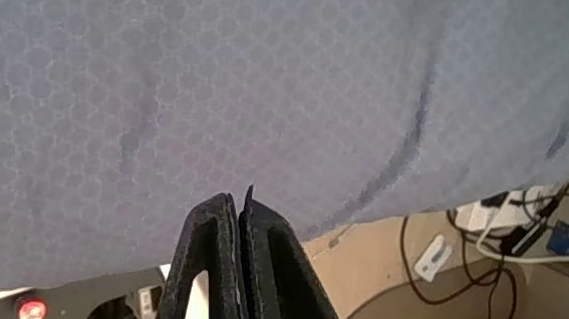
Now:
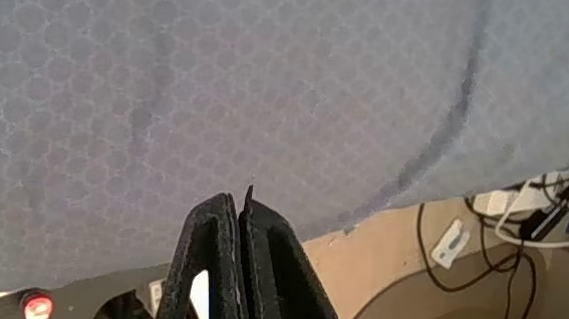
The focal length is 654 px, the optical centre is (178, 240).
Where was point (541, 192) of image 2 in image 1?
[521, 209]
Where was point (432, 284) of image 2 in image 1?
[414, 297]
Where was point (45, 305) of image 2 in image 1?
[39, 308]
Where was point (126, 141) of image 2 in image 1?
[117, 161]
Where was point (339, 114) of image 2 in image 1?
[305, 139]
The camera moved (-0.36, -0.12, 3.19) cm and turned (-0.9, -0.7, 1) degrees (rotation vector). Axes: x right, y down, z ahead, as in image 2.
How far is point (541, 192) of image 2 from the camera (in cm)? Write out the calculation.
Same point in image 1: (521, 209)
Lens distortion: small
Corrected for the turn = (521, 209) rotated by (0.9, 0.7, -1) degrees = (531, 192)
Disparity in x = 531 - 541 = -10 px
Pixels from centre = 531 - 178 = 353 px
Depth = (focal length * move right - pixels from centre * move ahead) / disparity = (654 * (-0.36) - 353 * 3.19) / (-10) = (-235.44 - 1126.07) / (-10) = -1361.51 / (-10) = 136.2 cm
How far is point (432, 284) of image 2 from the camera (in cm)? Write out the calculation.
Same point in image 1: (414, 297)
Lens distortion: small
Corrected for the turn = (414, 297) rotated by (0.9, 0.7, -1) degrees = (424, 283)
Disparity in x = 424 - 432 = -8 px, too small to triangulate
Estimated depth ~ 130.0 cm
